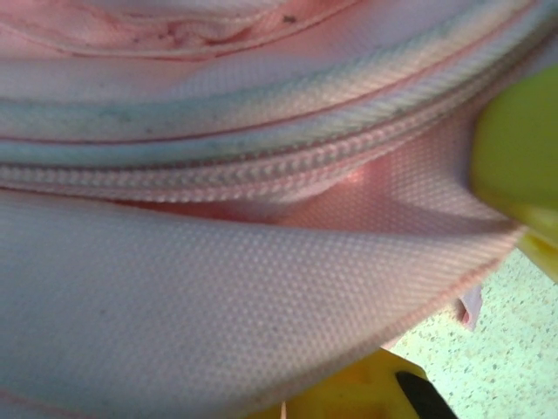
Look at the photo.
Question: Check whether the distance from the camera to the spot at (535, 320) is below 20cm. Return a boolean.
Answer: False

Question: What is the depth value of the spot at (438, 374)?
Answer: It's about 23.7cm away.

Question: distance from camera to the spot at (492, 380)?
Answer: Roughly 25.2cm.

Question: I'd like the distance from the camera to the spot at (487, 344).
Answer: Close to 25.6cm.

